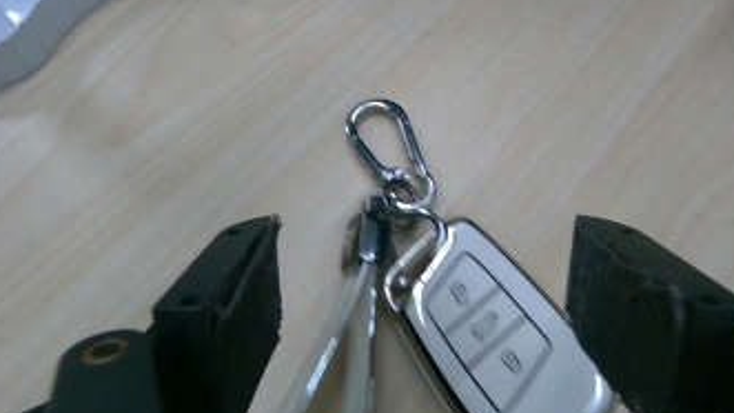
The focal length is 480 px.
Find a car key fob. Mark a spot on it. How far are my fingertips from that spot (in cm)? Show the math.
Where the fingertips would meet: at (426, 245), depth ≈ 11.4 cm
Car key fob: at (524, 389), depth ≈ 12.3 cm
Ahead = object depth - fingertip depth = 12.3 - 11.4 = 0.9 cm
Right of the fingertips ≈ 2.6 cm
Down from the fingertips ≈ 3.8 cm
Straight-line distance = √(ahead² + right² + down²) = √(0.9² + 2.6² + 3.8²) = 4.7 cm
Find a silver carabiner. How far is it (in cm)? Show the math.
Pixel: (393, 176)
Opposite edges: (368, 168), (416, 144)
Span in pixels = √((416 - 368)² + (168 - 144)²) = 54 px
True span ≈ 1.9 cm
Distance = focal length × true span / span in pixels = 480 × 1.9 / 54 = 16.9 cm
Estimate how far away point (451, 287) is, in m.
0.13
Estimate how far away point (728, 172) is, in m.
0.17
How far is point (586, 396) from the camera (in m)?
0.12
